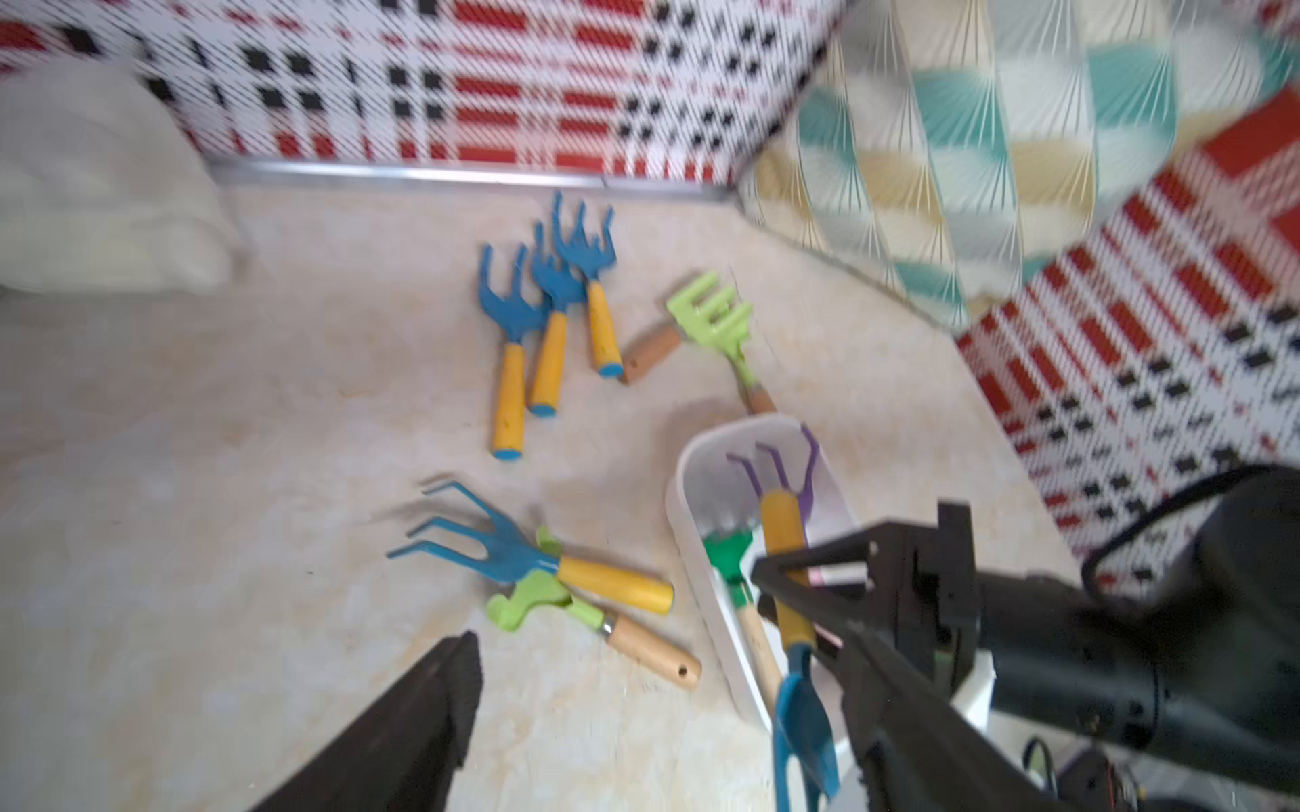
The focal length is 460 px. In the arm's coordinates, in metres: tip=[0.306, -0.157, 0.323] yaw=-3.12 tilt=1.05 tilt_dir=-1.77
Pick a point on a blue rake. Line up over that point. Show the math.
Blue rake: at (527, 555)
Where the gripper would land: (511, 686)
Error right in the image ≈ -0.004 m
Error up in the image ≈ 0.081 m
Image right, in the arm's axes = (cos(yaw), sin(yaw)) = (cos(-3.12), sin(-3.12)) = (-1.000, -0.022)
Image up, in the arm's axes = (-sin(yaw), cos(yaw)) = (0.022, -1.000)
Move = error right × image right + error up × image up = -0.004 × (-1.000, -0.022) + 0.081 × (0.022, -1.000) = (0.006, -0.081) m
Goal = tip + move = (0.306, -0.157) + (0.006, -0.081) = (0.312, -0.238) m
Distance to move = √(0.006² + (-0.081)²) = 0.081 m
Already lined up (within 0.02 m)? 0.081 ≥ 0.02, so no
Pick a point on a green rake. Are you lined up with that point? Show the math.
Green rake: at (598, 618)
Where the gripper would land: (511, 686)
Error right in the image ≈ 0.059 m
Error up in the image ≈ 0.045 m
Image right, in the arm's axes = (cos(yaw), sin(yaw)) = (cos(-3.12), sin(-3.12)) = (-1.000, -0.022)
Image up, in the arm's axes = (-sin(yaw), cos(yaw)) = (0.022, -1.000)
Move = error right × image right + error up × image up = 0.059 × (-1.000, -0.022) + 0.045 × (0.022, -1.000) = (-0.058, -0.046) m
Goal = tip + move = (0.306, -0.157) + (-0.058, -0.046) = (0.248, -0.203) m
Distance to move = √((-0.058)² + (-0.046)²) = 0.074 m
Lined up (within 0.02 m)? 0.074 ≥ 0.02, so no
